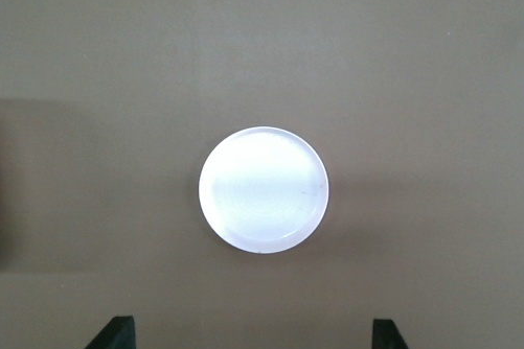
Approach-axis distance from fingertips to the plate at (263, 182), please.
about 43.3 cm

